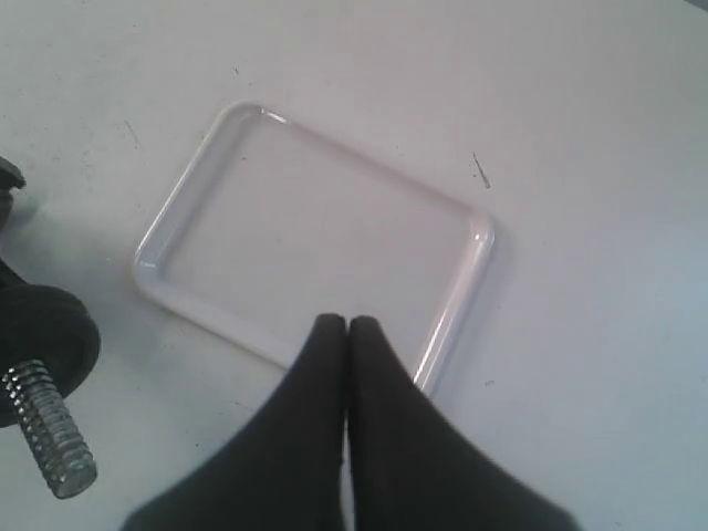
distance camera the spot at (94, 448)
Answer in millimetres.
429 millimetres

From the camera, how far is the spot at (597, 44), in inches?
21.0 inches

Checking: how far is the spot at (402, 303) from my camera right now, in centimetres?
46.0 centimetres

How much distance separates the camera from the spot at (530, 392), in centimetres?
44.3 centimetres

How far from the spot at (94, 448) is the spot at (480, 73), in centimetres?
46.6 centimetres

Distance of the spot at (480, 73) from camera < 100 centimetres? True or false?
true

